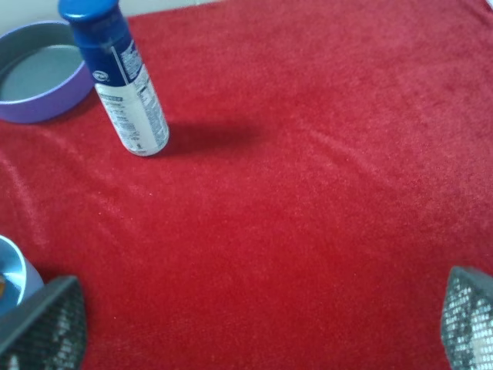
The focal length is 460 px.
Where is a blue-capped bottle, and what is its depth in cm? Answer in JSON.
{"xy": [119, 78], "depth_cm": 40.6}
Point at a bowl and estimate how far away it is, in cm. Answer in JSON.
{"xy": [13, 269], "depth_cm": 42.1}
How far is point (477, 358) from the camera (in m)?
0.111
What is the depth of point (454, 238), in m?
0.404
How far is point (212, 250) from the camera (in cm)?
42.3
